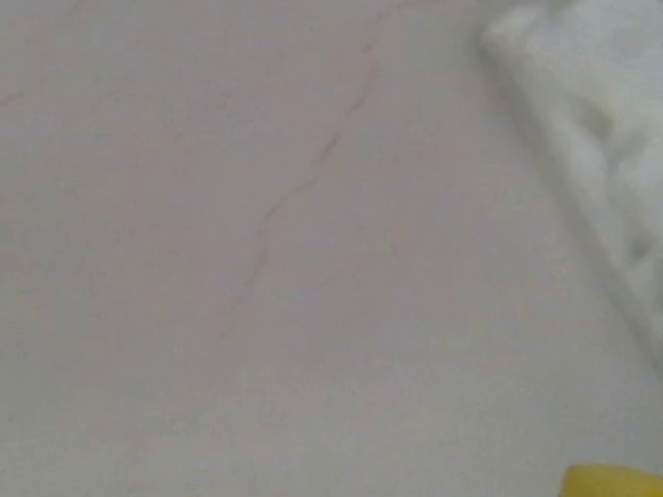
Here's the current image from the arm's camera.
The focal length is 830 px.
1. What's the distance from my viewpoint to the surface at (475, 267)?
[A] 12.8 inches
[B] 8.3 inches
A
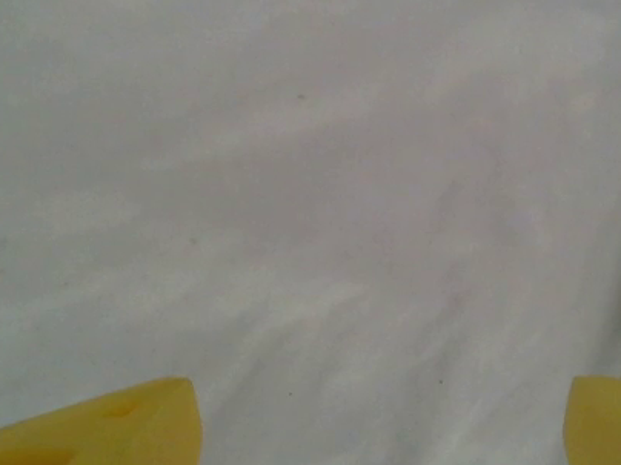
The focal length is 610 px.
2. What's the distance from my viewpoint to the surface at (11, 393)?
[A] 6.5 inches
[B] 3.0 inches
A
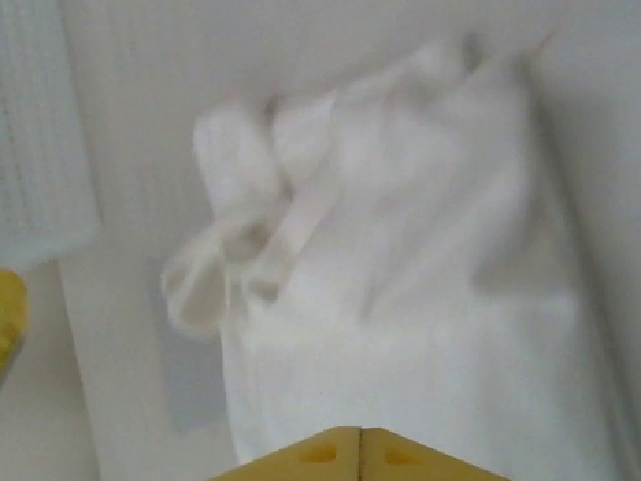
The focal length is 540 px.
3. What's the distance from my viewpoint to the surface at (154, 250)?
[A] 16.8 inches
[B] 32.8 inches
A
